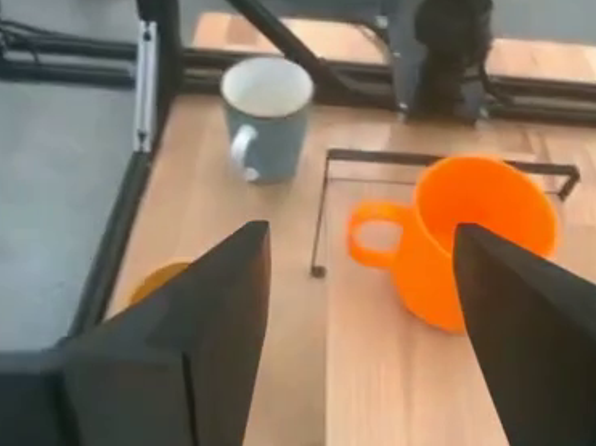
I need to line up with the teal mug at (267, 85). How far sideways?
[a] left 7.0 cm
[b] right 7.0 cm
a
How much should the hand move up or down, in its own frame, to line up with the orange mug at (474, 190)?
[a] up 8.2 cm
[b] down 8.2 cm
b
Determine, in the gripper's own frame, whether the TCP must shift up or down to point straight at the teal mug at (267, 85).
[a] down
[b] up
a
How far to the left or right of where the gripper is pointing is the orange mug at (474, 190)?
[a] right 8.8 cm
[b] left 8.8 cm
a
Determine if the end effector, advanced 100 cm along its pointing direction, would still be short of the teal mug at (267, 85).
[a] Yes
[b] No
b
